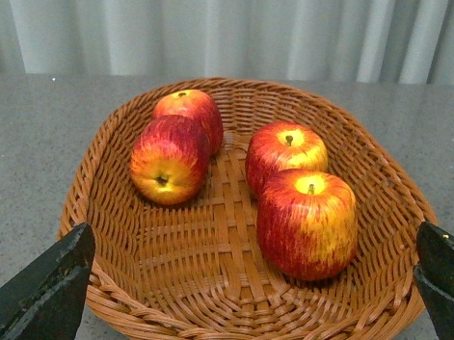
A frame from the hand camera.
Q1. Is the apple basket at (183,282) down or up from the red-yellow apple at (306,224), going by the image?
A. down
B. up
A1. A

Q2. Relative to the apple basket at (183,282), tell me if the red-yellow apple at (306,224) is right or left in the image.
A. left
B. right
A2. B

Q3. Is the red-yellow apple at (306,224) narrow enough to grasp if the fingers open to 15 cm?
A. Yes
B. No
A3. A

